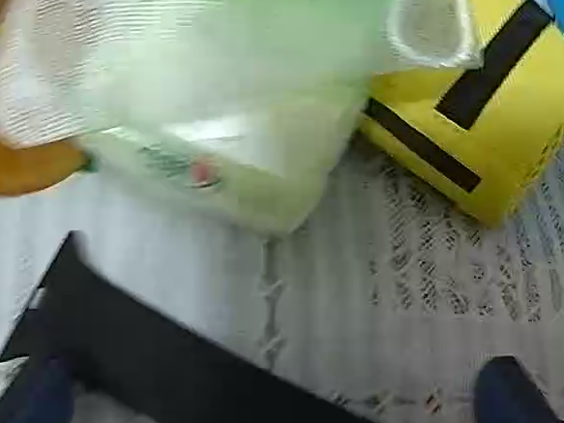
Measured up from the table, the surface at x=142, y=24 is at 3cm.
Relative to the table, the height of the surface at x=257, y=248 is 0cm.
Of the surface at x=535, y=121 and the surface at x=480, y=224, the surface at x=535, y=121 is higher.
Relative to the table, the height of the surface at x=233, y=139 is 3cm.
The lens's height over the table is 13cm.
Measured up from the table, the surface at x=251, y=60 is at 3cm.
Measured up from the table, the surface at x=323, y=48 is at 4cm.
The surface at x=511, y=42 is 2cm above the table.
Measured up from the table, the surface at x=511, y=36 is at 2cm.
